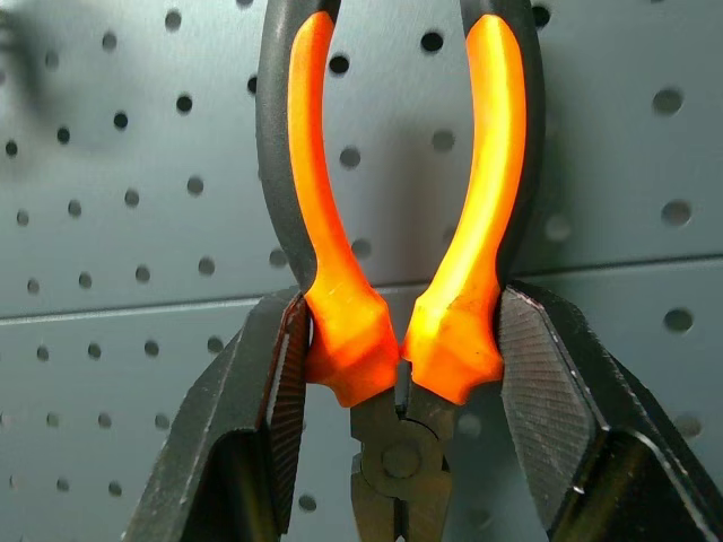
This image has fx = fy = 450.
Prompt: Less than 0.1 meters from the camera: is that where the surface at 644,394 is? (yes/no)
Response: yes

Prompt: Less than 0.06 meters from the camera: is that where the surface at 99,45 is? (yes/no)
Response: no

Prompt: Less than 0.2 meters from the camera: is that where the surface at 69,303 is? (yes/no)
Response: yes

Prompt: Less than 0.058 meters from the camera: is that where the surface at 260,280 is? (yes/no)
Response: no

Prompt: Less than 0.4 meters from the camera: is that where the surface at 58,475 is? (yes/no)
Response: yes

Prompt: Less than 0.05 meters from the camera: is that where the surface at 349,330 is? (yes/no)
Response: no

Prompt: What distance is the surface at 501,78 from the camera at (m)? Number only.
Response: 0.078

